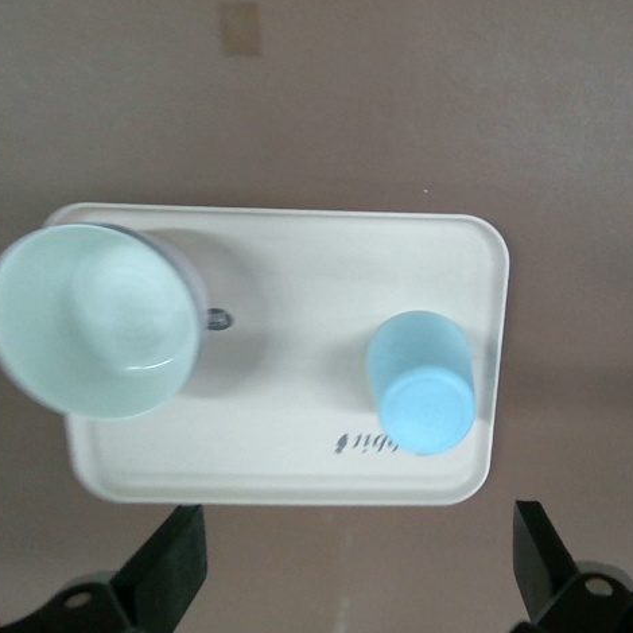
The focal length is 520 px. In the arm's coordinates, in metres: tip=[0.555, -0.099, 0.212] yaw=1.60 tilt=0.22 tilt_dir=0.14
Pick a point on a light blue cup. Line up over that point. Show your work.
Light blue cup: pixel (419, 356)
Spot straight below the gripper: (371, 314)
Offset right in the picture: about 0.029 m
Offset up in the picture: about -0.004 m
Picture right, in the arm's axes = (cos(yaw), sin(yaw)) = (cos(1.60), sin(1.60)) = (-0.029, 1.000)
Picture up, in the arm's axes = (-sin(yaw), cos(yaw)) = (-1.000, -0.029)
Move = offset right * picture right + offset up * picture up = 0.029 * (-0.029, 1.000) + (-0.004) * (-1.000, -0.029) = (0.003, 0.029) m
Target = tip + move = (0.555, -0.099) + (0.003, 0.029) = (0.558, -0.070) m
Length of the move = sqrt(0.003^2 + 0.029^2) = 0.029 m
Lined up before the move (within 0.02 m)? 0.029 >= 0.02, so no
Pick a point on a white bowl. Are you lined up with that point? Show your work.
White bowl: pixel (96, 315)
Spot straight below the gripper: (371, 314)
Offset right in the picture: about -0.180 m
Offset up in the picture: about 0.011 m
Picture right, in the arm's axes = (cos(yaw), sin(yaw)) = (cos(1.60), sin(1.60)) = (-0.029, 1.000)
Picture up, in the arm's axes = (-sin(yaw), cos(yaw)) = (-1.000, -0.029)
Move = offset right * picture right + offset up * picture up = -0.180 * (-0.029, 1.000) + 0.011 * (-1.000, -0.029) = (-0.006, -0.180) m
Target = tip + move = (0.555, -0.099) + (-0.006, -0.180) = (0.549, -0.279) m
Length of the move = sqrt((-0.006)^2 + (-0.180)^2) = 0.180 m
Lined up (within 0.02 m)? 0.180 >= 0.02, so no
